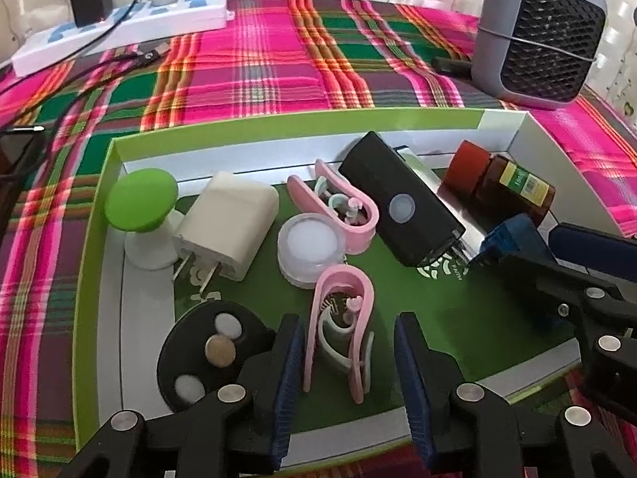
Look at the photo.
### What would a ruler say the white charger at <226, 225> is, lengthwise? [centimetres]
Approximately 5.1 centimetres

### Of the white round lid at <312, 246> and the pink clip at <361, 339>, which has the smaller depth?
The pink clip

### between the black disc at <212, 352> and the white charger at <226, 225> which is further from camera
The white charger

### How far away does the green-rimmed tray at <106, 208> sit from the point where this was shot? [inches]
Approximately 4.8 inches

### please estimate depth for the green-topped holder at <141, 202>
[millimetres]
Approximately 126 millimetres

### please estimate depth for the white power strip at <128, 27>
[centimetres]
Approximately 26.9 centimetres

